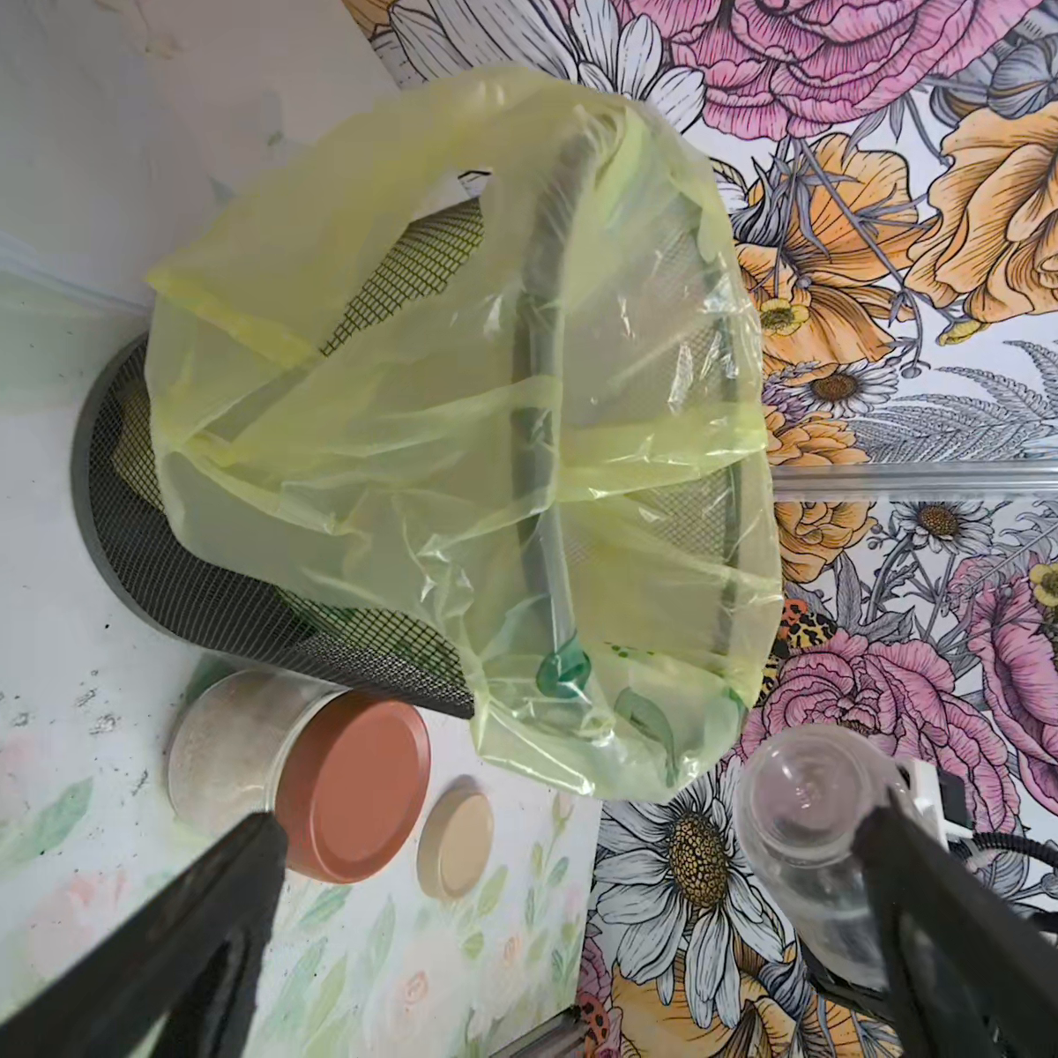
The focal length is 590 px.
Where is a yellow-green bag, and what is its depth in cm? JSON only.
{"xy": [495, 468], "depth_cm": 14.0}
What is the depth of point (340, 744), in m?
0.28
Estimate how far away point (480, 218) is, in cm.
15.5
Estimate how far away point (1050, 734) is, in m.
0.71
